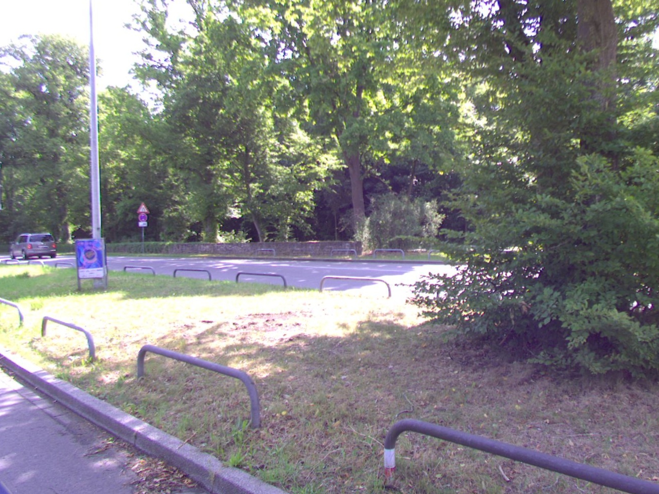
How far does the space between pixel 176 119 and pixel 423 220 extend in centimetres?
1589

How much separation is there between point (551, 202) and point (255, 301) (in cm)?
609

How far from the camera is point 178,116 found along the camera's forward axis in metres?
29.3

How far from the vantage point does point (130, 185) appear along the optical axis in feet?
155

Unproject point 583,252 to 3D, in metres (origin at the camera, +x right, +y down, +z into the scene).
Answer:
(2.06, 0.05, 3.90)

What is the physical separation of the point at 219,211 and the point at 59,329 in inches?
1235

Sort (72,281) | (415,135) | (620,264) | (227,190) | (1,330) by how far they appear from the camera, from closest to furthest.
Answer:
(620,264), (1,330), (72,281), (415,135), (227,190)

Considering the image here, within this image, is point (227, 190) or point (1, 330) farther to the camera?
point (227, 190)

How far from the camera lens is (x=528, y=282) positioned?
5.22m

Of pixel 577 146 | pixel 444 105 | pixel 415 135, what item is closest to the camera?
pixel 577 146

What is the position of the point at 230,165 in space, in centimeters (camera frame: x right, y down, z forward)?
(-620, -511, 3277)

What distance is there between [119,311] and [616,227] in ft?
26.3

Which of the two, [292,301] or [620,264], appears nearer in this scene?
[620,264]

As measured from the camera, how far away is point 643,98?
3.73m

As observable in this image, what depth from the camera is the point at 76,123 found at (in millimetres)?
53943

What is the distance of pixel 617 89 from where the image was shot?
4.40 meters

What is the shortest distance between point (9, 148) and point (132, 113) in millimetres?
22310

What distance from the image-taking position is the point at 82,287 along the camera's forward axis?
12.6 m

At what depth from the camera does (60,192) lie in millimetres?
55575

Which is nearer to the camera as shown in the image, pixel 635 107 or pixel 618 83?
pixel 618 83

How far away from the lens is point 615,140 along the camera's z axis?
4.31m

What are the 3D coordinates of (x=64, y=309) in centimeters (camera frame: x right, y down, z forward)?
(-472, 107, 965)

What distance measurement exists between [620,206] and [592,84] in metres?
1.06
